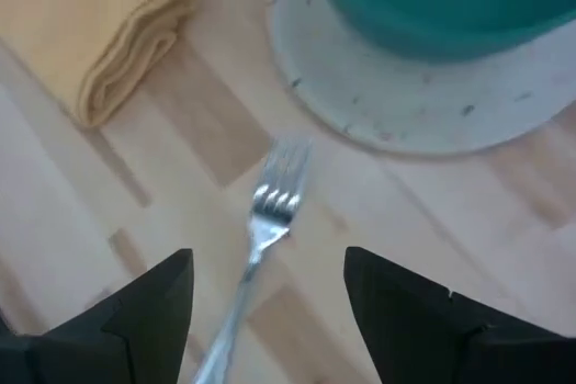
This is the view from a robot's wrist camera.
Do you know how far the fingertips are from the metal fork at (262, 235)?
126 millimeters

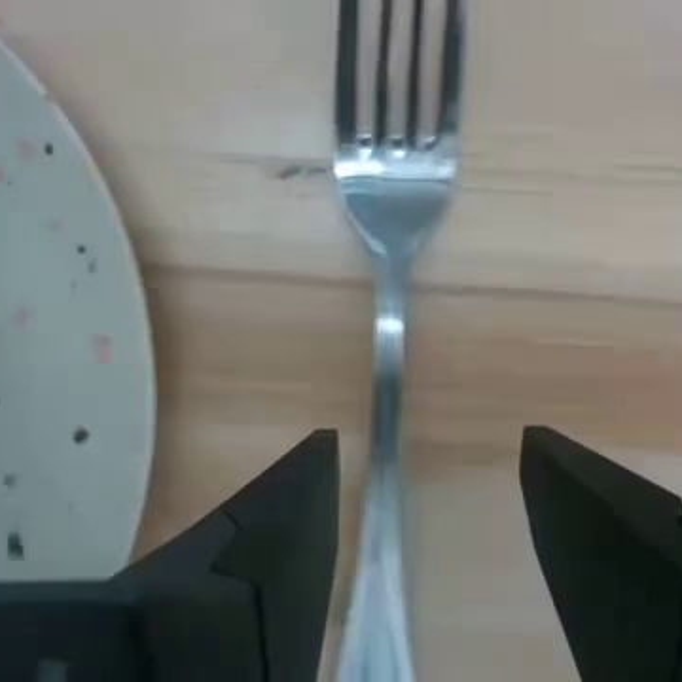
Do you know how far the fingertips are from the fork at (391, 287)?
42 millimeters

